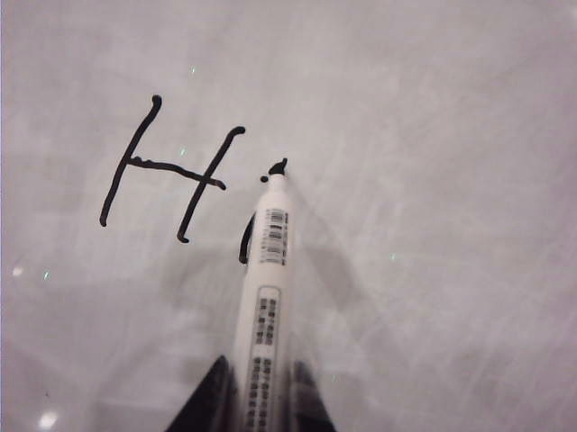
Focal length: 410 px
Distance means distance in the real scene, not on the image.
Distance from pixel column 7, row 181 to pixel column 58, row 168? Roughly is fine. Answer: approx. 3 centimetres
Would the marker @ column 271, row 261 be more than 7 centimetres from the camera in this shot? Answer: yes
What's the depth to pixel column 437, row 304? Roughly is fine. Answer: approx. 17 centimetres
